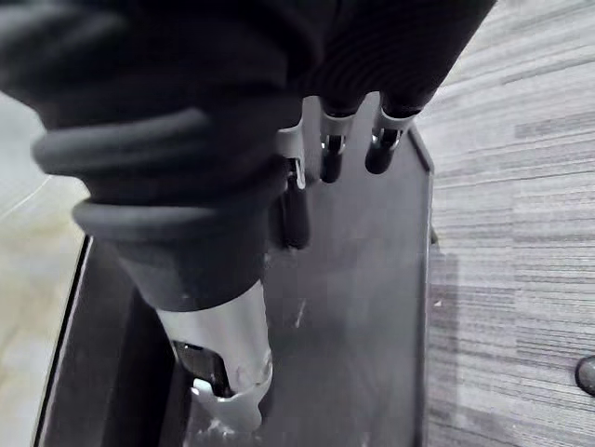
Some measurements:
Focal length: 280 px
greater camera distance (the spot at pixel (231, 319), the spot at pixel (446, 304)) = The spot at pixel (446, 304)
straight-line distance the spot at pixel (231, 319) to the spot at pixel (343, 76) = 7 cm
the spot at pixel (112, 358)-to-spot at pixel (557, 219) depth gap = 42 cm
